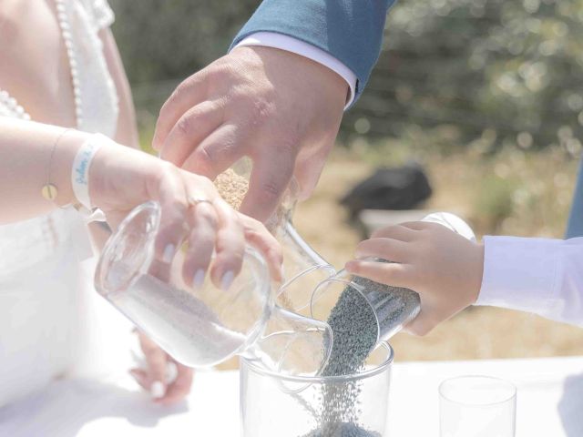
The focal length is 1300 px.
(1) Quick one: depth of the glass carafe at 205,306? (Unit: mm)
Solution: Roughly 740 mm from the viewpoint.
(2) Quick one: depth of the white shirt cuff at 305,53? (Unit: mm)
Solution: Roughly 975 mm from the viewpoint.
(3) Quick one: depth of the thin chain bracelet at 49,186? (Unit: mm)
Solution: Roughly 874 mm from the viewpoint.
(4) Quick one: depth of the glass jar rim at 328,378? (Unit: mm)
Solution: Roughly 762 mm from the viewpoint.
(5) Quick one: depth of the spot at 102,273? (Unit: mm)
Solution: Roughly 731 mm from the viewpoint.
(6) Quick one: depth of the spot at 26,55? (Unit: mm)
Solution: Roughly 1130 mm from the viewpoint.
